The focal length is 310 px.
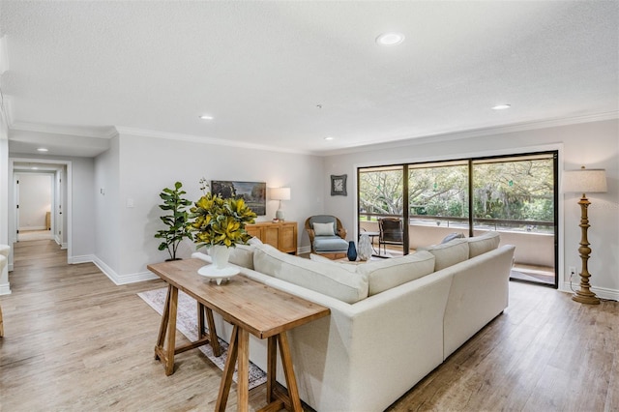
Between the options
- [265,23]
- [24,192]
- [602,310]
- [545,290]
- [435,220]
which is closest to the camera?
[265,23]

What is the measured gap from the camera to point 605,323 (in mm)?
3086

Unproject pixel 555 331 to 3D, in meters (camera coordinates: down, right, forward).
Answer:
(1.18, 2.31, 2.92)

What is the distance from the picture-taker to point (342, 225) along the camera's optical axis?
6.75 m

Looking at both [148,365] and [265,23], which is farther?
[148,365]

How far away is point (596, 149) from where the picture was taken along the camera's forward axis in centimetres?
386

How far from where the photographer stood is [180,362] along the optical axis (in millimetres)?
2393

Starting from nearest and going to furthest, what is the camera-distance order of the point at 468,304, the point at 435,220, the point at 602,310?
the point at 468,304
the point at 602,310
the point at 435,220

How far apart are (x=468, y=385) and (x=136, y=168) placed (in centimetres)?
472

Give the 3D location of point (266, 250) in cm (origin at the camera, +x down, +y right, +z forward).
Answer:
(34, -32, 234)

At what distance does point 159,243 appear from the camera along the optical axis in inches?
190

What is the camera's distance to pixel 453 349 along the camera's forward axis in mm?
2445

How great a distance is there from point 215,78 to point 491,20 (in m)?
2.03

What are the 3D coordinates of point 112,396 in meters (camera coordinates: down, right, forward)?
(1.22, -1.26, 1.99)

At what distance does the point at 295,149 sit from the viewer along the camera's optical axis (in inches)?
257

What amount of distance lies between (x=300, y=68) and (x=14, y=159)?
19.2ft

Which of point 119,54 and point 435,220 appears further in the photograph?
point 435,220

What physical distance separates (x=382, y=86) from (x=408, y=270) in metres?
1.69

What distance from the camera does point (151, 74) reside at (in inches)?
99.9

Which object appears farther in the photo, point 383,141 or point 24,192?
point 24,192

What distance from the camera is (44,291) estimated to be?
4121 mm

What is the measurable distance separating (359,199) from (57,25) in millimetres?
5496

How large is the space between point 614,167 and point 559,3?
324 cm
